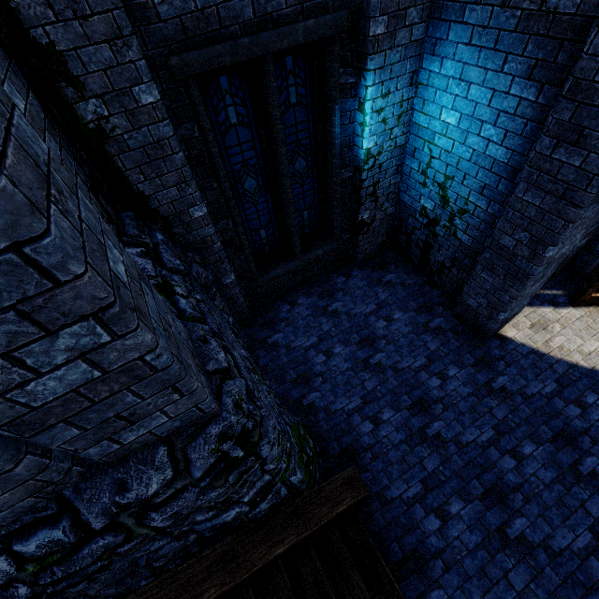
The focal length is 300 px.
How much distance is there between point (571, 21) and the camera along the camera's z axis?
3037mm

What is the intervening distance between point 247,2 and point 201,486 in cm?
492

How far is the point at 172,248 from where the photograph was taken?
13.3ft

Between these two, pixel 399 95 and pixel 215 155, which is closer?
pixel 215 155

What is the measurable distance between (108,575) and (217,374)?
6.53 ft

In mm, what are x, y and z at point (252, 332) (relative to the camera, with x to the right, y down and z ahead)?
(-1023, 719, 6480)

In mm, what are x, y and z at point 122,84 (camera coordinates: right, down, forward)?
(-1809, -2191, 3055)

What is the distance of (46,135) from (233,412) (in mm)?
2849

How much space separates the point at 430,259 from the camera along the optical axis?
256 inches

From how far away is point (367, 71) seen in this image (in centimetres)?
427

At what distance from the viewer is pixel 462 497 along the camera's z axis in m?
4.35

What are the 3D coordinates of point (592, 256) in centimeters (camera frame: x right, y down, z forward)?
(592, -86, 604)

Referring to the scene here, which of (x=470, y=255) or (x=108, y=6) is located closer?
(x=108, y=6)

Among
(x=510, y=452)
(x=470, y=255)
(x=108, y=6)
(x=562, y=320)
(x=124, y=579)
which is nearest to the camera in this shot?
(x=108, y=6)

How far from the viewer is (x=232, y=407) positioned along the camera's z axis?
247 cm

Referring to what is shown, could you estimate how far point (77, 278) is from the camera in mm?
1095

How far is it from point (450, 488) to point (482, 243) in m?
3.93

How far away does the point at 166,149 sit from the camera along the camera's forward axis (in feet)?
11.9

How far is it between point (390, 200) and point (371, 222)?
22.9 inches

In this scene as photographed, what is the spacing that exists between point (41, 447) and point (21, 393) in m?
0.72

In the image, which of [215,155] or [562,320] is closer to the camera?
[215,155]

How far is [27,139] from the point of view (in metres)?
1.19

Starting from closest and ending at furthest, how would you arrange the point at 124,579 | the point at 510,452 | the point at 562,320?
the point at 124,579, the point at 510,452, the point at 562,320
